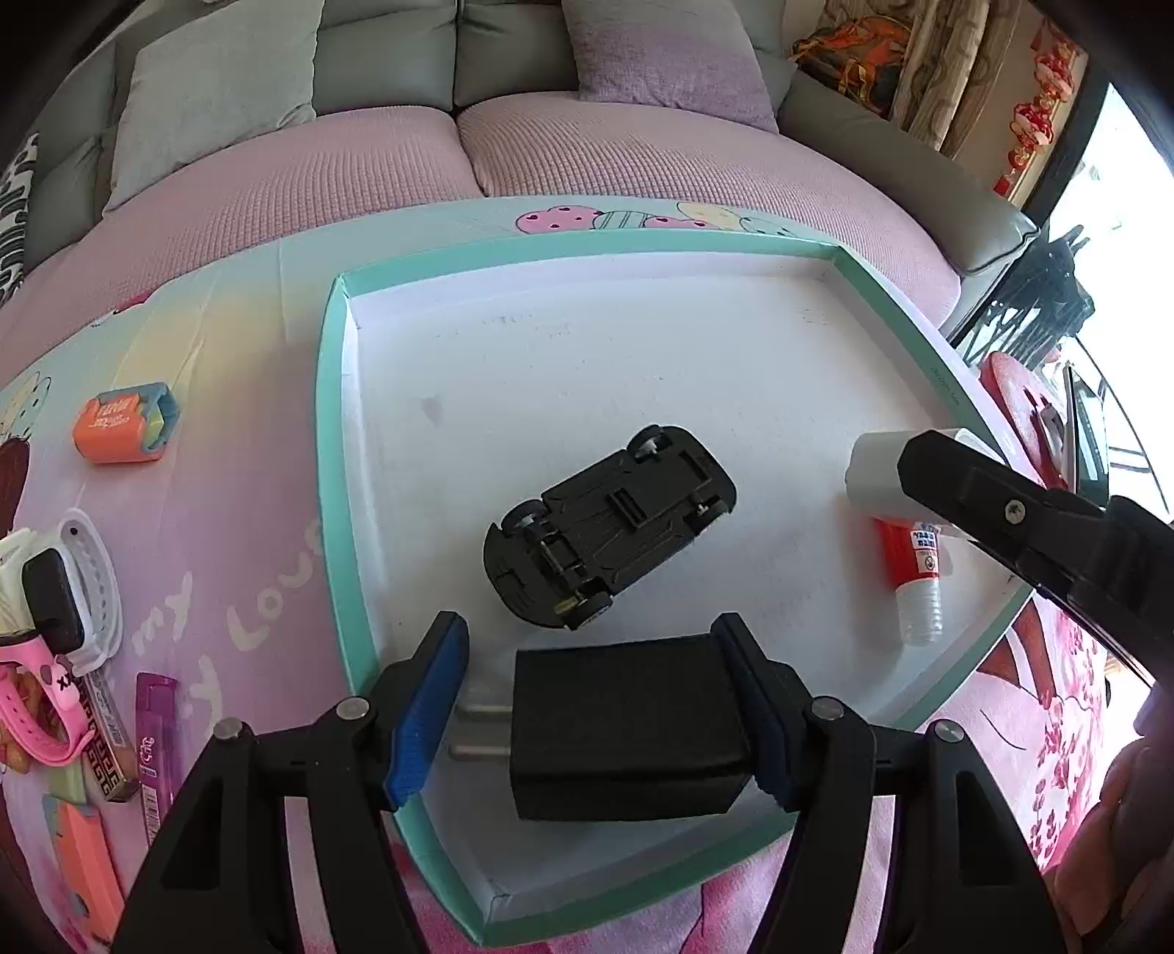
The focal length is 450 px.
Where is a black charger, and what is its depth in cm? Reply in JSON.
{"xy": [629, 727], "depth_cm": 8.9}
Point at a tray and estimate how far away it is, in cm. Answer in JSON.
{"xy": [334, 470], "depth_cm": 11.6}
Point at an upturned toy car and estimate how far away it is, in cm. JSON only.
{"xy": [608, 525], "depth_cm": 11.8}
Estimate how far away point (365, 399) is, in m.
0.155
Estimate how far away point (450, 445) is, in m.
0.151
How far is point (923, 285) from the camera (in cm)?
48.9
